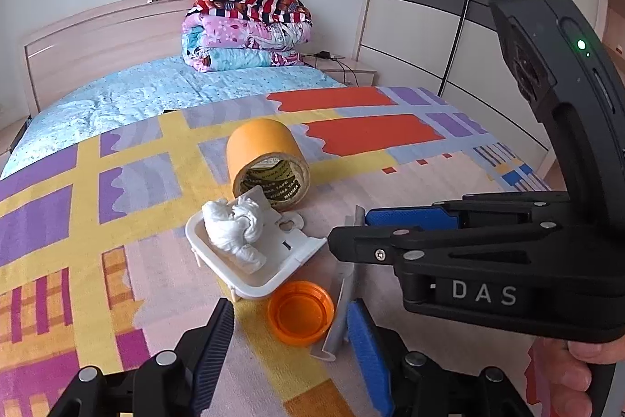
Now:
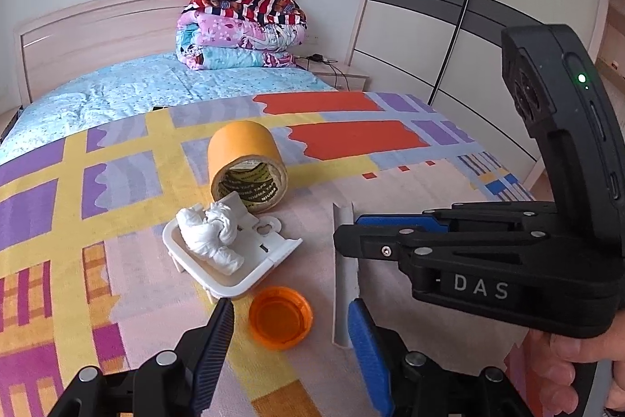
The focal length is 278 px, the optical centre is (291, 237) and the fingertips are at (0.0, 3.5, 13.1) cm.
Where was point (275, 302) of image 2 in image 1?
[298, 298]
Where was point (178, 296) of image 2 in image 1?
[203, 298]
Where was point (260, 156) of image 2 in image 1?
[280, 153]
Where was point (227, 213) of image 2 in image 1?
[255, 210]
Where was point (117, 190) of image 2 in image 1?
[134, 194]
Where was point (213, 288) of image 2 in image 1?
[239, 287]
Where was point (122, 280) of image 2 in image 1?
[145, 284]
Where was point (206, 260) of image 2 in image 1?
[229, 256]
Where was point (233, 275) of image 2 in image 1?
[254, 274]
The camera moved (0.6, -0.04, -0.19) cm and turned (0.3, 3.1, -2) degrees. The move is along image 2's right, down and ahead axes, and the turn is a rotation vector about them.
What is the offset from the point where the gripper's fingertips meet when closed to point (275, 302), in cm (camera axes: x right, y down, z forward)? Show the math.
Same point in image 1: (298, 298)
Lens distortion: small
Corrected for the turn = (298, 298) rotated by (-0.3, -3.1, 2) degrees = (281, 299)
Parallax in x = 281 - 275 = 6 px, too small to triangulate
Estimated depth: about 13.3 cm
Right of the camera = (x - centre x) * depth / focal length = (275 - 291) * 13.3 / 278 = -0.8 cm
Down from the camera = (y - centre y) * depth / focal length = (302 - 237) * 13.3 / 278 = 3.1 cm
From the fingertips = (right, down, depth) - fingertips = (-0.8, 3.1, 13.3) - (0.0, 3.5, 13.1) = (-0.8, -0.4, 0.2) cm
Would closing now pinch that exact spot? yes
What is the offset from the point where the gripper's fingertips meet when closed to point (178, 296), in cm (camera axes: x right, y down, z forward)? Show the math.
Same point in image 1: (203, 298)
Lens distortion: small
Corrected for the turn = (203, 298) rotated by (-0.3, -3.1, 2) degrees = (184, 297)
Parallax in x = 184 - 178 = 6 px, too small to triangulate
Estimated depth: about 13.3 cm
Right of the camera: about -5.8 cm
Down from the camera: about 3.1 cm
From the fingertips = (right, down, depth) - fingertips = (-5.8, 3.1, 13.3) - (0.0, 3.5, 13.1) = (-5.8, -0.4, 0.2) cm
Would closing now pinch that exact spot? no
